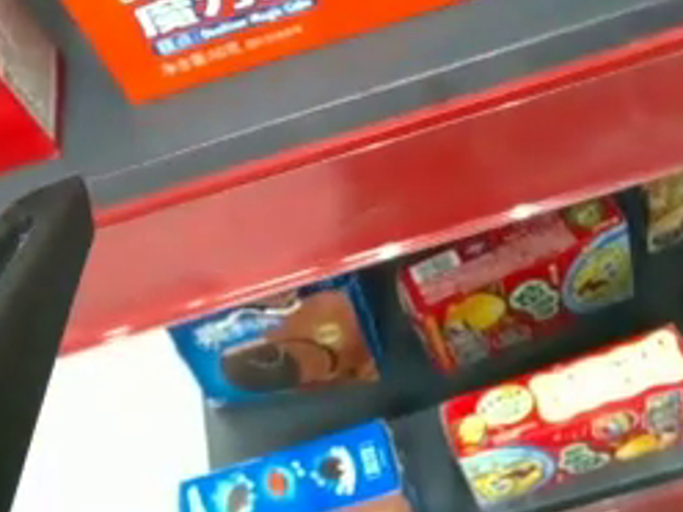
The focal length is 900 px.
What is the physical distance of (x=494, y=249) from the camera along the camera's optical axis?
2.043 feet

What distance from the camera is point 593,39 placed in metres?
0.270

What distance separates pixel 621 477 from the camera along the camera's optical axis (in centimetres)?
60.7

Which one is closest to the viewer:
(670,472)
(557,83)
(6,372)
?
(6,372)

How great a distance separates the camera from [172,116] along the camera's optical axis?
293 millimetres

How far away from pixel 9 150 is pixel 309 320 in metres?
0.380

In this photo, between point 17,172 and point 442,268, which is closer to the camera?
point 17,172

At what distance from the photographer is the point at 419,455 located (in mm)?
646

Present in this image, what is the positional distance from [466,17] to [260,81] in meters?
0.068

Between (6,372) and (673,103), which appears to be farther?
(673,103)

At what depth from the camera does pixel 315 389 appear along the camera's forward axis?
2.330ft

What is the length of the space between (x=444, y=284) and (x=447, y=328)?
4.4cm

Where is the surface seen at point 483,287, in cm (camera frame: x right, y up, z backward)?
(9.9, -2.2, -62.3)

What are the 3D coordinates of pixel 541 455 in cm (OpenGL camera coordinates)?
(13.1, -13.1, -58.3)

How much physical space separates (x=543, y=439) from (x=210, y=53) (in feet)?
1.240

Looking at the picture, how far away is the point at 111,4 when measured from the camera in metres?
0.263

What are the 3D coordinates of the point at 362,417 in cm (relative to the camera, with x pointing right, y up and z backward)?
(1.6, -12.4, -69.2)

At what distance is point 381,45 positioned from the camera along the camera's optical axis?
285mm

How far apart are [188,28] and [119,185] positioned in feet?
0.178

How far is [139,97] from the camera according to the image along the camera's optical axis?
0.298m

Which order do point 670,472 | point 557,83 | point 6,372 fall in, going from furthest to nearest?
point 670,472
point 557,83
point 6,372

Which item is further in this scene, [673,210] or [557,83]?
[673,210]

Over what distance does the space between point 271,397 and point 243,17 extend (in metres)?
0.477
